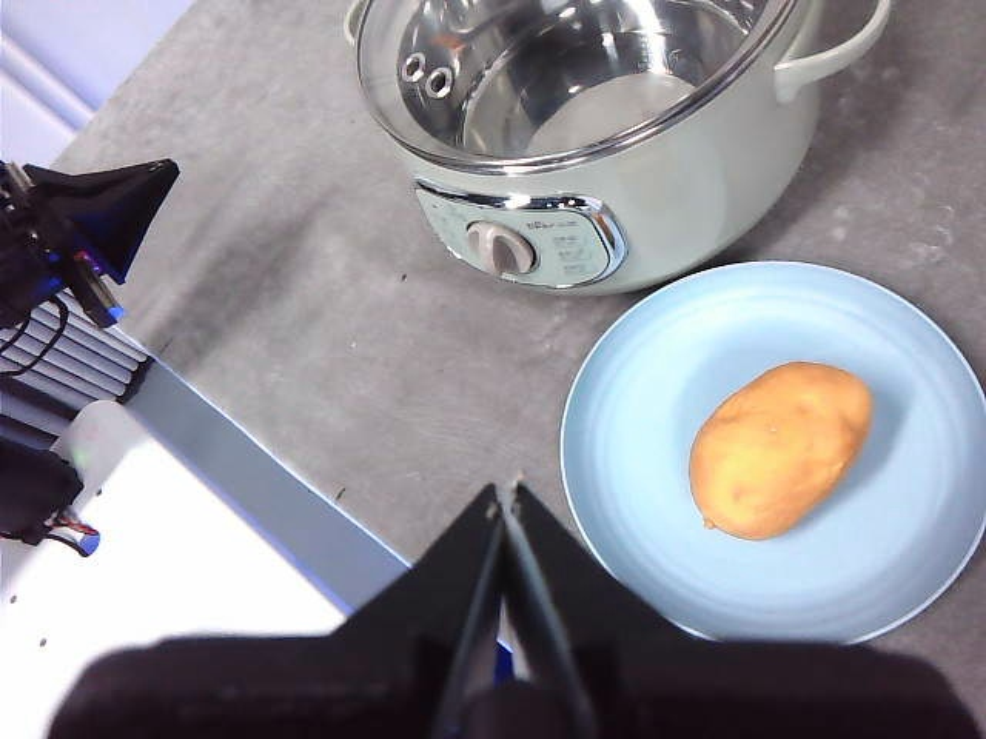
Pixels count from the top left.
Of the potato and the plate, the shallower in depth is the potato.
In real life, the potato is about nine centimetres long.
The potato at (x=781, y=447) lies at a distance from the steamer at (x=724, y=185) of about thirteen centimetres.
The distance from the camera to the lid comes out to forty-five centimetres.
